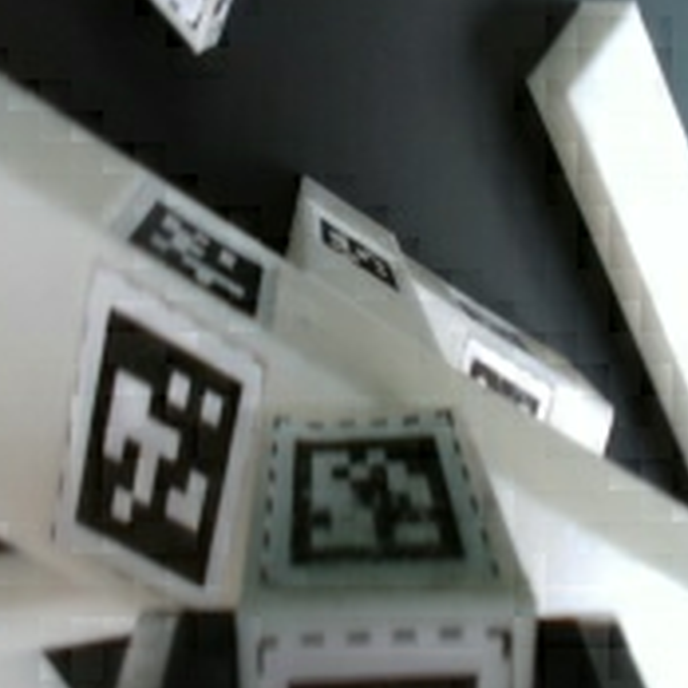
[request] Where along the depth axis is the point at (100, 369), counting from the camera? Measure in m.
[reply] I'd say 0.096 metres.
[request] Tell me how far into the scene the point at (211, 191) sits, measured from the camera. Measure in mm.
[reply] It's roughly 190 millimetres from the lens.
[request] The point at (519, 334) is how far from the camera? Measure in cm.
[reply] Approximately 19.8 centimetres.
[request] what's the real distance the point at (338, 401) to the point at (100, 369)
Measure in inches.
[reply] They're about 1.5 inches apart.
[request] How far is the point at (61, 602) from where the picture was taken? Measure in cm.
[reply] That's 11.8 centimetres.
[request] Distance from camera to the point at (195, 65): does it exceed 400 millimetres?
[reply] No.
